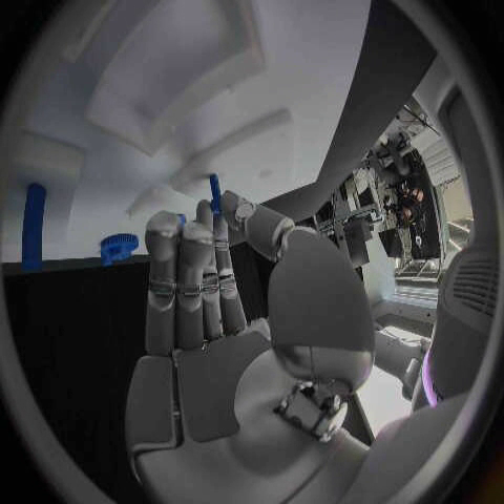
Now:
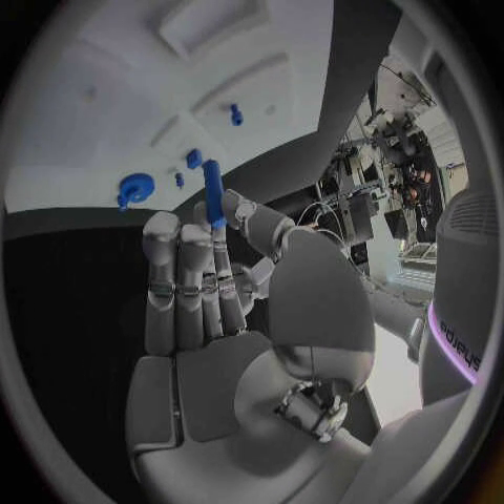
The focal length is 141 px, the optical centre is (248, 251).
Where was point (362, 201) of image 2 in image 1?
[358, 225]
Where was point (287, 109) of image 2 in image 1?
[284, 169]
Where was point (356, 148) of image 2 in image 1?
[352, 174]
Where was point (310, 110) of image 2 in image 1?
[310, 166]
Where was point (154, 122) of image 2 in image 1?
[128, 196]
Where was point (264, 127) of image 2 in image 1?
[257, 187]
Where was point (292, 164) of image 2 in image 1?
[288, 207]
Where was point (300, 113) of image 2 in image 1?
[300, 170]
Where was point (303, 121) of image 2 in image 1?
[302, 175]
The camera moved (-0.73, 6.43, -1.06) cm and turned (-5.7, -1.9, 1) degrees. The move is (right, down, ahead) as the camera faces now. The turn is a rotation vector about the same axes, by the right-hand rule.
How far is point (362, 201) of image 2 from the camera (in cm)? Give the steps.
Same point in image 1: (358, 225)
Lens distortion: too large to triangulate
Depth by eye ~ 106.8 cm
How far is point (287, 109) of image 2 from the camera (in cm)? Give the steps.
Same point in image 1: (284, 169)
Lens distortion: too large to triangulate
Depth by eye ~ 15.6 cm
